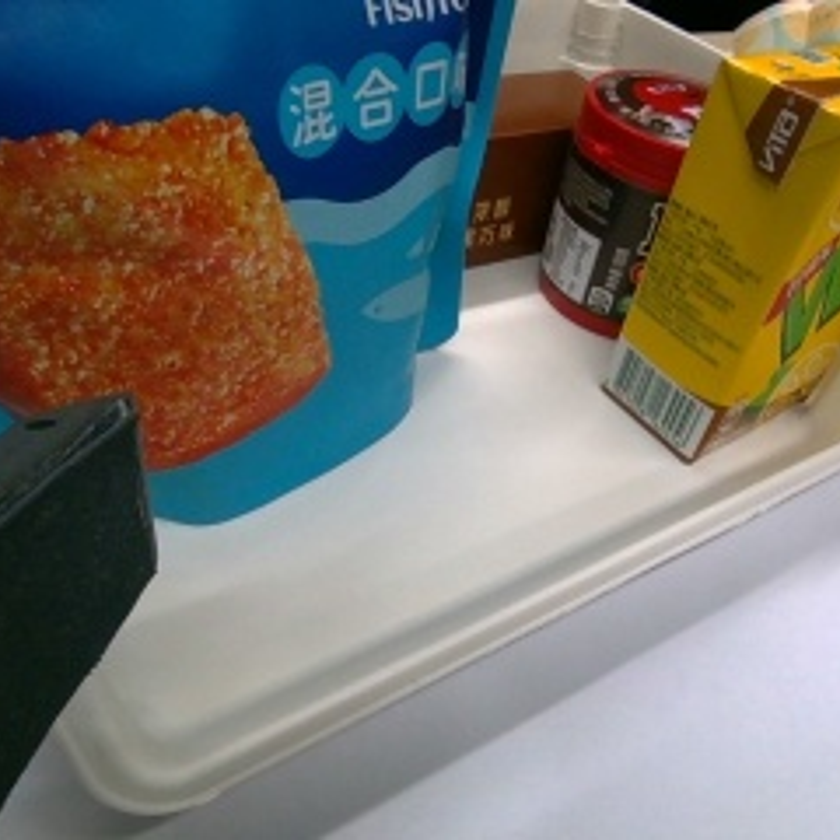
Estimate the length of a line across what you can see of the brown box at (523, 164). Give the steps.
Physical size ≈ 7.9 cm
Endpoints: (501, 257), (547, 70)
Apparent size = √((547 - 501)² + (257 - 70)²) = 193 px
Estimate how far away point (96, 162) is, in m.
0.122
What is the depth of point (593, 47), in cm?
31.8
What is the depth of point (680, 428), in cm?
22.9
